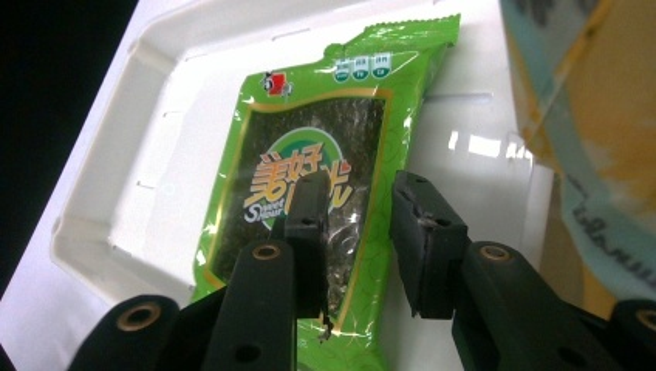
nearest pick (the surface at (240, 223), the surface at (336, 279)) ... surface at (336, 279)
farthest of the surface at (152, 265) and the surface at (187, 356) ... surface at (152, 265)
d_depth(the surface at (90, 215), the surface at (342, 40)) (mm) ... 79
the surface at (480, 291) distance to camera (mm) ... 63
